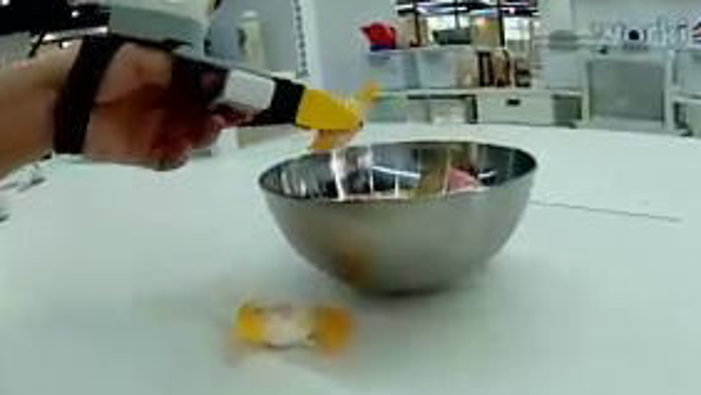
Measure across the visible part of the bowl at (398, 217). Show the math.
Physical size ≈ 15.6 cm
Opposite edges: (274, 217), (520, 217)
Apparent size = 520 - 274 = 246 px
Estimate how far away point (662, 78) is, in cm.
179.9
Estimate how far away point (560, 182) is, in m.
0.626
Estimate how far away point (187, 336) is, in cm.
35.1
